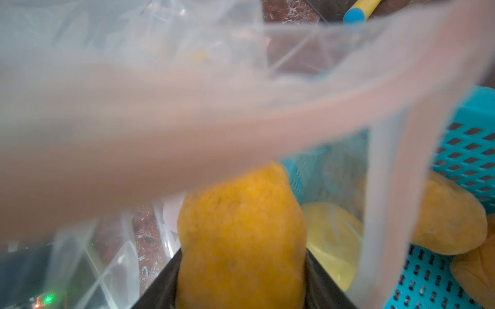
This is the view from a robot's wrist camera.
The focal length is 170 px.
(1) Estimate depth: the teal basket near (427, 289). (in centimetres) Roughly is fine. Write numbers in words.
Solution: Seventeen centimetres.
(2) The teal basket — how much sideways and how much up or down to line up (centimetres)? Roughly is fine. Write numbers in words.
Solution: Right eighteen centimetres, down ten centimetres.
